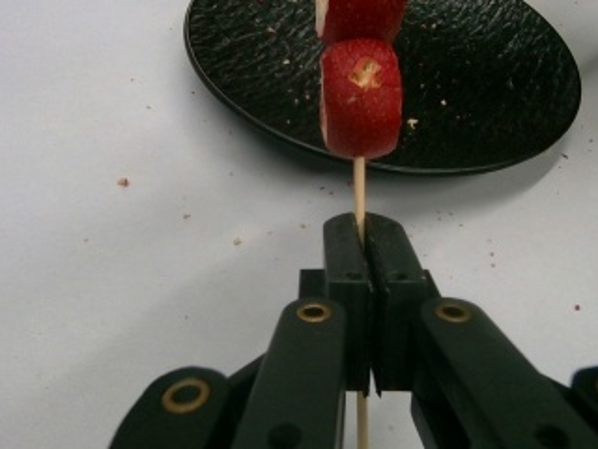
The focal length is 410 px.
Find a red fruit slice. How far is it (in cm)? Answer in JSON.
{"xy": [359, 72], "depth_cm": 9.1}
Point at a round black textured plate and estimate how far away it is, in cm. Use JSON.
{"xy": [492, 86], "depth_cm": 21.6}
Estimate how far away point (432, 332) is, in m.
0.067
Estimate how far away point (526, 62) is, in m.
0.224
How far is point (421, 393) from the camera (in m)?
0.075
